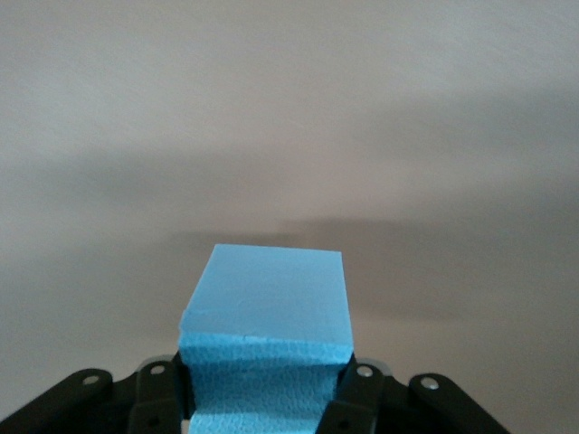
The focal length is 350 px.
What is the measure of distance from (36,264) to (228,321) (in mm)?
190

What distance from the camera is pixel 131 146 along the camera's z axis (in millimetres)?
207

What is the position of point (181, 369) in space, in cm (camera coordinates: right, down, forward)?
(-3.9, 5.2, 12.3)

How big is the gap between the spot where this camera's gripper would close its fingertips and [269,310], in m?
0.050

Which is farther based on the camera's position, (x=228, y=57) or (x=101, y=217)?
(x=101, y=217)

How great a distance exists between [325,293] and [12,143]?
0.694ft

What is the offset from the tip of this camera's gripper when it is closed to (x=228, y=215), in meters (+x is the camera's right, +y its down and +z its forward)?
(-0.029, -0.065, 0.051)

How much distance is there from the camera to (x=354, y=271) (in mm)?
220

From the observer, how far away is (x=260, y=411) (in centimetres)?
12.4

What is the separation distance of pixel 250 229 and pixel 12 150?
15.3cm

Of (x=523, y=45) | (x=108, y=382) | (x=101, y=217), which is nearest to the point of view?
(x=108, y=382)

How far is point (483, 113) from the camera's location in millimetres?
190

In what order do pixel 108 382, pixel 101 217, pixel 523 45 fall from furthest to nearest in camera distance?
pixel 101 217, pixel 523 45, pixel 108 382

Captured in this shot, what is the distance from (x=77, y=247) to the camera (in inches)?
8.98

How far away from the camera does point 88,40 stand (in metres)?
0.191

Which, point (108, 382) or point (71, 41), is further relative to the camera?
point (71, 41)

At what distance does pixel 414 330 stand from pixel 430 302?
2.2 cm

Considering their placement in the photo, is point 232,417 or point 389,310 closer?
point 232,417

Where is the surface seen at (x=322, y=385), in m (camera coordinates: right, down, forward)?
(0.010, 0.056, 0.120)

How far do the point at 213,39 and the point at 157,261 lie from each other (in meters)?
0.138

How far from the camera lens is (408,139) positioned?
19.6 centimetres

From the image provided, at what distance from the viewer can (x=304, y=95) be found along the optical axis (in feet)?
0.631

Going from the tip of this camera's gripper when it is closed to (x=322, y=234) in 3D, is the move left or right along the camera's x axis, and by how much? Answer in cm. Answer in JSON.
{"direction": "right", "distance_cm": 2.9}

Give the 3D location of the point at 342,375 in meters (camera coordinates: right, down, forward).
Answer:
(0.017, 0.052, 0.118)

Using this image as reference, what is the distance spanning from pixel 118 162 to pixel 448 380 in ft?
0.665

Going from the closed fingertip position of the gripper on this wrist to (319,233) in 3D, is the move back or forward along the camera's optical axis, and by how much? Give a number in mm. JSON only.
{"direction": "forward", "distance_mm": 50}

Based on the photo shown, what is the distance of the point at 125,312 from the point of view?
0.786 ft
